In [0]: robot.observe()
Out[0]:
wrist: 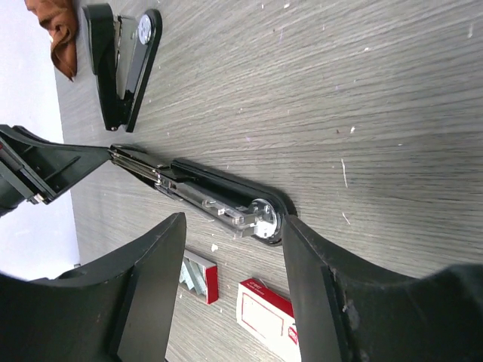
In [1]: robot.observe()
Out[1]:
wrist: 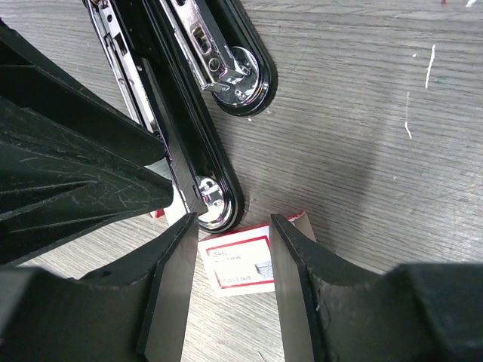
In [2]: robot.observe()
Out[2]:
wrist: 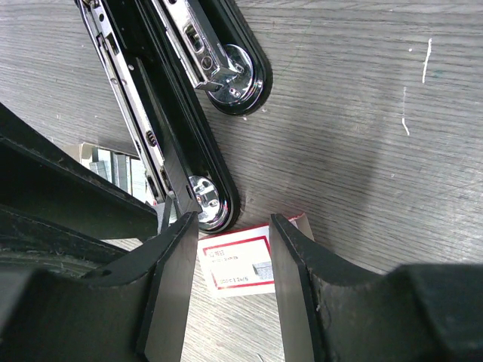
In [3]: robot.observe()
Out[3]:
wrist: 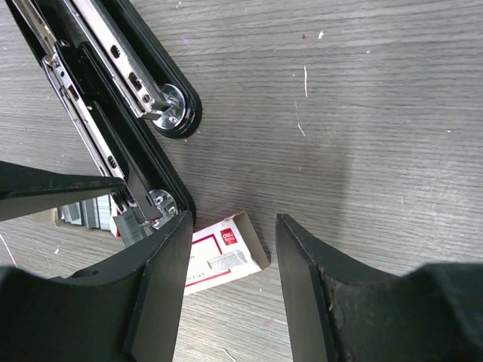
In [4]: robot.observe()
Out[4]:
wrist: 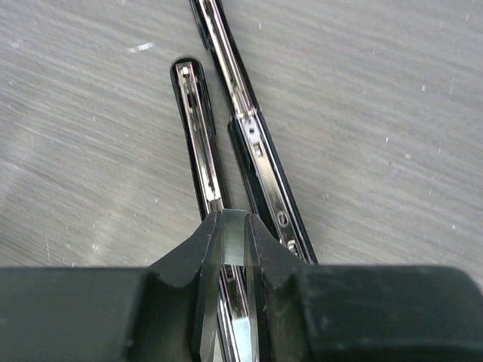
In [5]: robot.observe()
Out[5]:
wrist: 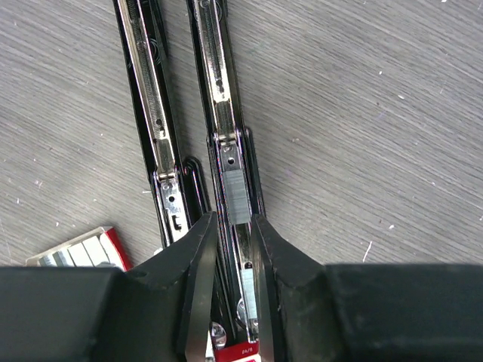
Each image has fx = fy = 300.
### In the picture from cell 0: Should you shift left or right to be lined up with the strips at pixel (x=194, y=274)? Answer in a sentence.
The side of the gripper that the strips at pixel (x=194, y=274) is on is the left.

